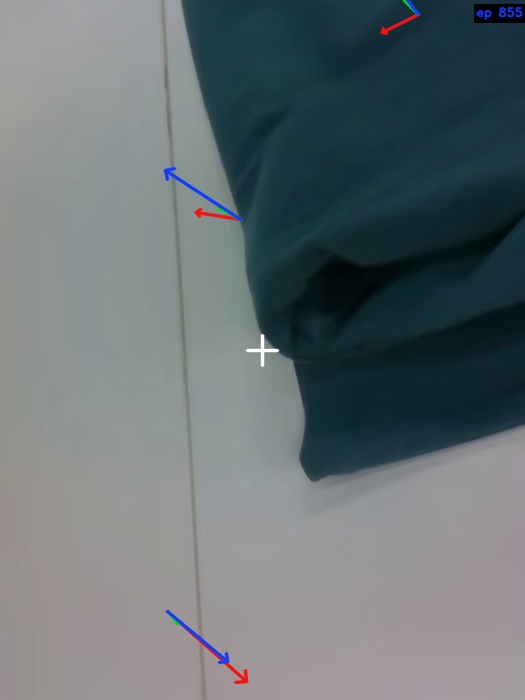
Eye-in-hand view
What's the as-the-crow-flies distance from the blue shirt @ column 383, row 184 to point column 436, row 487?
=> ~11.8 centimetres
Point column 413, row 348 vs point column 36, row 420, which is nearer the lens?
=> Point column 413, row 348 is nearer the lens.
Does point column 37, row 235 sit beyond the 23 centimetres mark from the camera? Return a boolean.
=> True
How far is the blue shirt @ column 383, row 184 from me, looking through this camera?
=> 26.4 centimetres from the camera.
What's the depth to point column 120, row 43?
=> Around 41.4 centimetres.
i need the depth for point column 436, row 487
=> Point column 436, row 487 sits about 23.8 centimetres away.
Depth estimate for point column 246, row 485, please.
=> Roughly 29.1 centimetres from the viewpoint.
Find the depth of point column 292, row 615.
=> The camera is 26.5 centimetres from point column 292, row 615.
